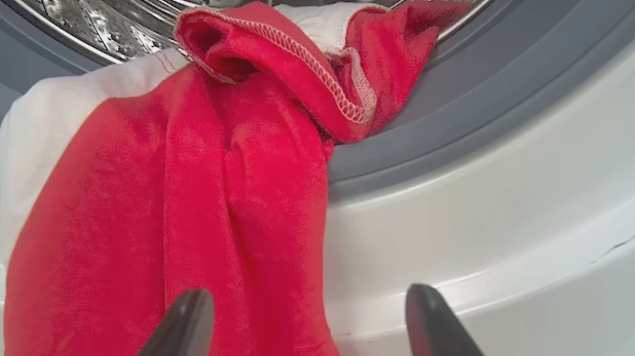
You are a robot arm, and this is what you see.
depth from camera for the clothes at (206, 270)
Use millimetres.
Maybe 190 millimetres.
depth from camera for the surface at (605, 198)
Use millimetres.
Maybe 212 millimetres.
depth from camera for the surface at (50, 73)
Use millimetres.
Maybe 217 millimetres.
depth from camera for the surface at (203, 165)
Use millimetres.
Maybe 187 millimetres.
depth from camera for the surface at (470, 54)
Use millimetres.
Maybe 211 millimetres.
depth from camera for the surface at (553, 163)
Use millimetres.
Maybe 213 millimetres.
